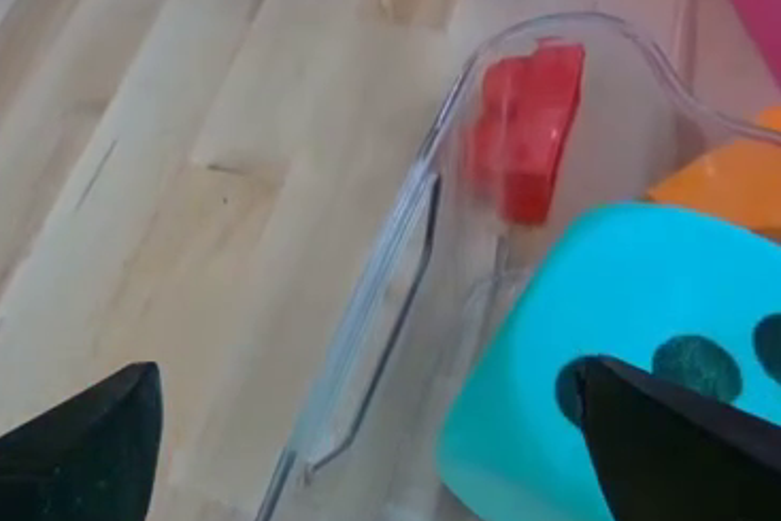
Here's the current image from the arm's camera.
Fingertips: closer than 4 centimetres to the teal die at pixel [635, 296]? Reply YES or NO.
NO.
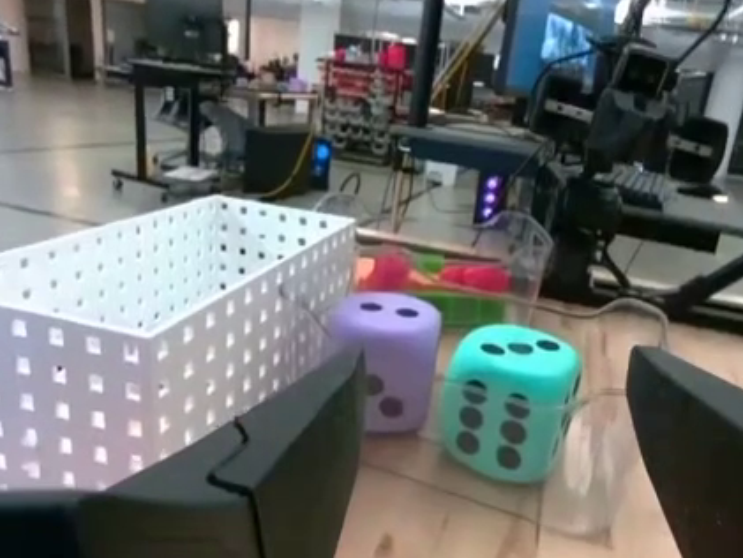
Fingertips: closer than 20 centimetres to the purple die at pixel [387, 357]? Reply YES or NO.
NO.
